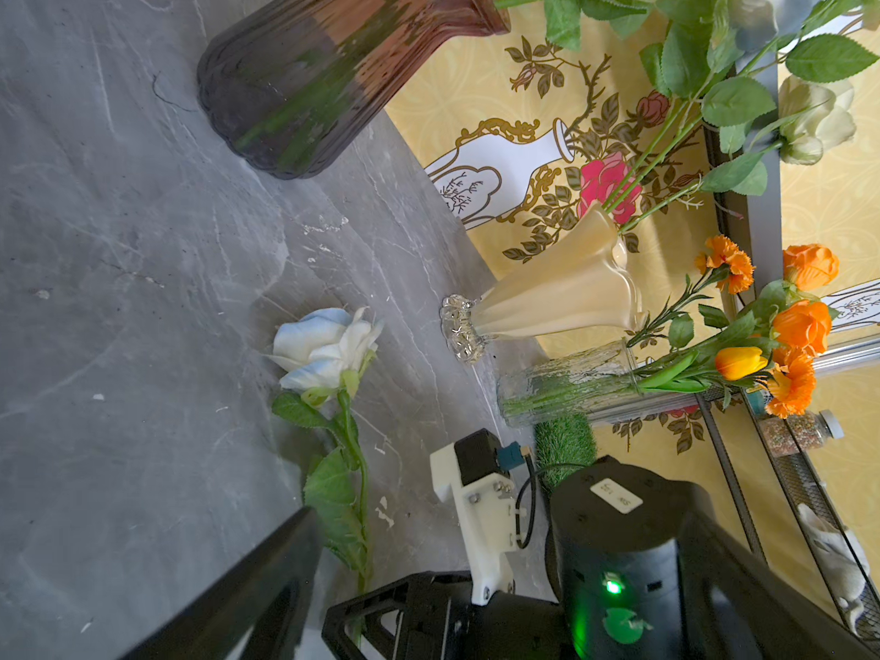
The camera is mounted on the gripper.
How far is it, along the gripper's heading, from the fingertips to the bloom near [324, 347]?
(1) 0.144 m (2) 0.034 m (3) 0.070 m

1

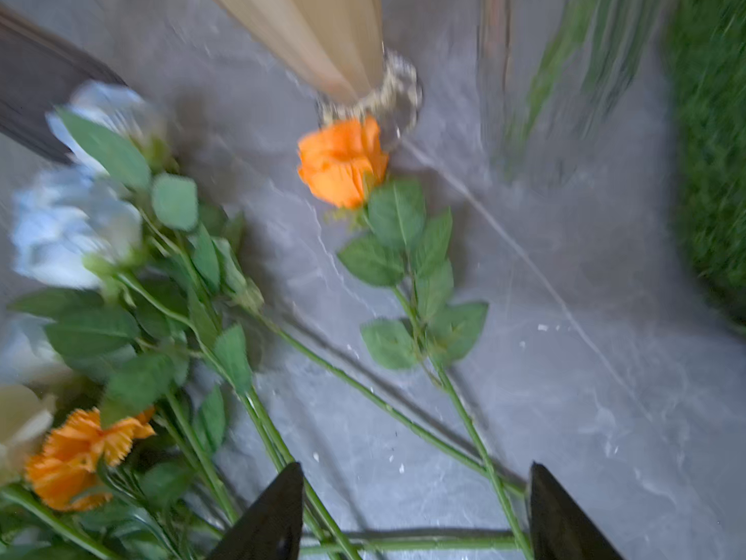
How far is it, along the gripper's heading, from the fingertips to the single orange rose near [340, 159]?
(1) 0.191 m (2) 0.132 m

1

